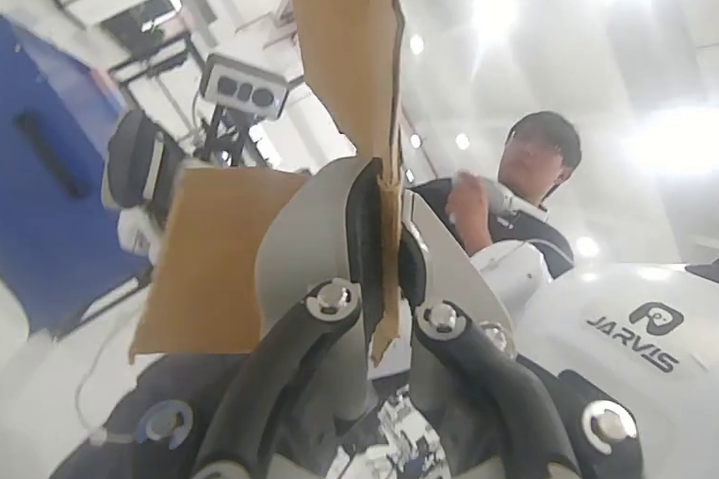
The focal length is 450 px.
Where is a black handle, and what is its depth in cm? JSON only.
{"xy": [26, 121], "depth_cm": 60.9}
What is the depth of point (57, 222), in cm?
63.4
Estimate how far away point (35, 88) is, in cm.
62.1
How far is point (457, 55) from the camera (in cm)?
673.6
